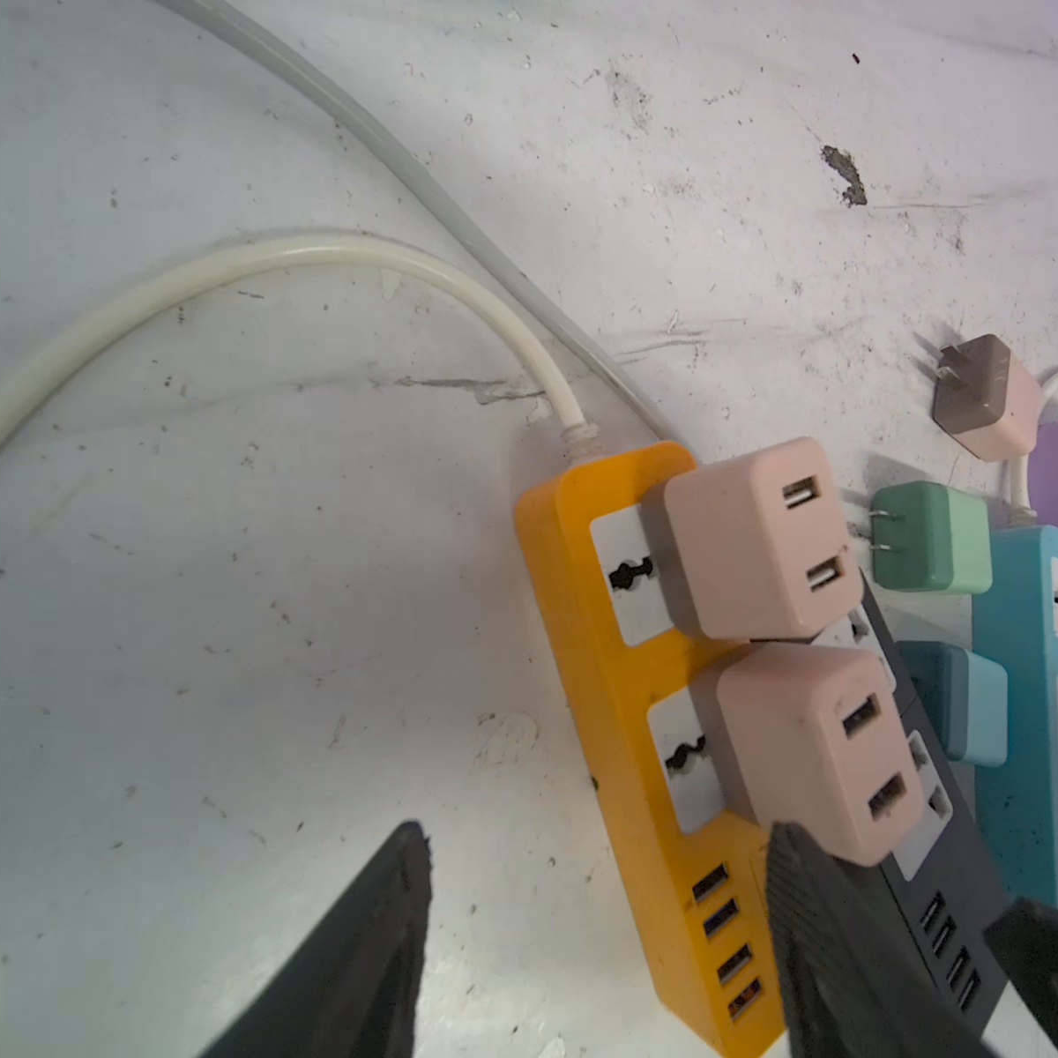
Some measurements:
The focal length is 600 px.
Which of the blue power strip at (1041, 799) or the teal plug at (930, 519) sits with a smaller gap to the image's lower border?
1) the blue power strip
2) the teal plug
1)
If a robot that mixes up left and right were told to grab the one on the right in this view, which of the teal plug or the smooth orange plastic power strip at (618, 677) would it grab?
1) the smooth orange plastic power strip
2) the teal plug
1)
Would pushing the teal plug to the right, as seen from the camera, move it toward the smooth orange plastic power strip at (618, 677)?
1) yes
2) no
2)
